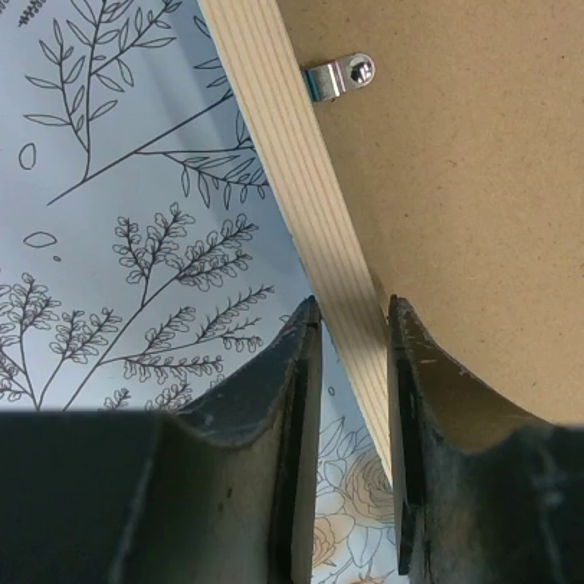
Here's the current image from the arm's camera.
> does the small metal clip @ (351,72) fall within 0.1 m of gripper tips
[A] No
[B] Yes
B
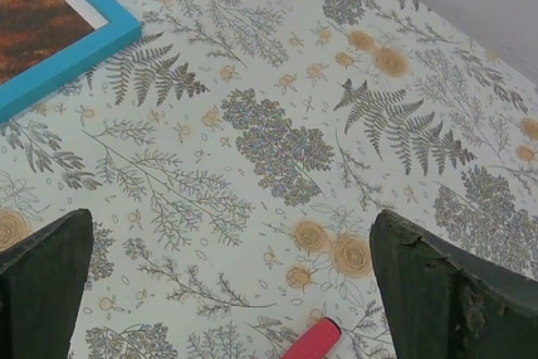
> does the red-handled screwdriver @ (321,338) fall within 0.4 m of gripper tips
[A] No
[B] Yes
B
